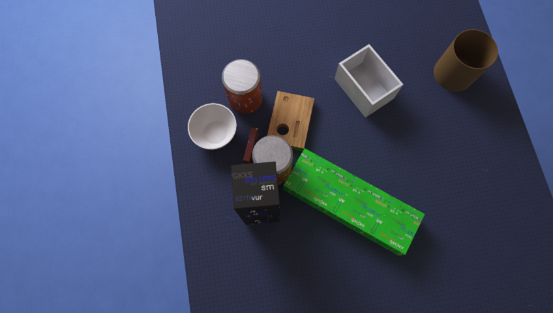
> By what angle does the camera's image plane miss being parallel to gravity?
74 degrees
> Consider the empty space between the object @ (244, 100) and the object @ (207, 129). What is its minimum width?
14 millimeters
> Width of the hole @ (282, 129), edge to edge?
26 millimeters
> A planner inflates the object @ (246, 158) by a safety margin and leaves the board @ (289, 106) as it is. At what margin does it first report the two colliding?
19 millimeters
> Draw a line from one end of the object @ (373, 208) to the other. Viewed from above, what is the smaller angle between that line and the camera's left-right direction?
30 degrees
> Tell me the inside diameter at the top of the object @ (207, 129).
94 millimeters
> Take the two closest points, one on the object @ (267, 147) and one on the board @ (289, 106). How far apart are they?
13 millimeters
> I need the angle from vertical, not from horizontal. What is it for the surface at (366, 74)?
90 degrees
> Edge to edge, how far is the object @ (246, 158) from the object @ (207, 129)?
30 millimeters
